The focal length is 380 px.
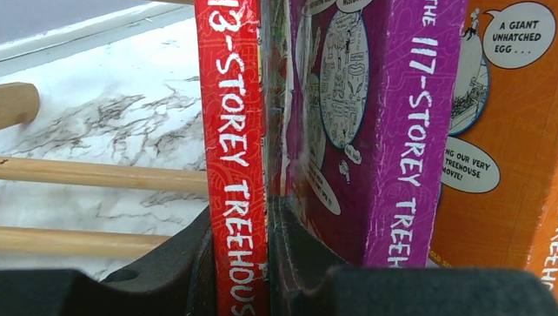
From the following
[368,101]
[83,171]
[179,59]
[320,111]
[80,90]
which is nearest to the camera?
[368,101]

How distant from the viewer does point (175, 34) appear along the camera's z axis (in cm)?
36.2

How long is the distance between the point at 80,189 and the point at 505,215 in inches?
10.51

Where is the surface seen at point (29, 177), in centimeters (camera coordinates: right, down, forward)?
(-15.9, 1.2, 23.4)

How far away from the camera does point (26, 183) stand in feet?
0.886

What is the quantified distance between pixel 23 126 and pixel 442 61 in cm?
31.2

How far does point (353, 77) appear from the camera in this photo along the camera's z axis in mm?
120

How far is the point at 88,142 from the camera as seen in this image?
0.294 m

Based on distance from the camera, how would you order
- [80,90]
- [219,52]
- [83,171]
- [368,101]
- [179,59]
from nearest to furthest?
[219,52] → [368,101] → [83,171] → [80,90] → [179,59]

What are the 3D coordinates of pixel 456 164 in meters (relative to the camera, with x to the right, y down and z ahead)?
(0.071, 0.002, 0.152)

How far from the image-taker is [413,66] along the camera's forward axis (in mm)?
104

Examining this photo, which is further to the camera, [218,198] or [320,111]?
[320,111]

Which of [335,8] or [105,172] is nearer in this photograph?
[335,8]

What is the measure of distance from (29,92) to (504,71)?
315mm

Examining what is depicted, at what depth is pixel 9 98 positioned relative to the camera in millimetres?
262

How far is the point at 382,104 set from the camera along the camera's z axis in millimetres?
108

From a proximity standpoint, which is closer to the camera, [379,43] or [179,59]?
[379,43]

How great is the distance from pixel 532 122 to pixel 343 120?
6.0 centimetres

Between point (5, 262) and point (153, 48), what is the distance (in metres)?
0.213

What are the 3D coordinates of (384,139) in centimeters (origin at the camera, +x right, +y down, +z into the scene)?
(3.1, -0.5, 11.0)

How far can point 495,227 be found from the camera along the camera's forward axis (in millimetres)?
136

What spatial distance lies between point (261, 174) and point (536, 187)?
0.091 m

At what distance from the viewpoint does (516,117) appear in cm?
12.8
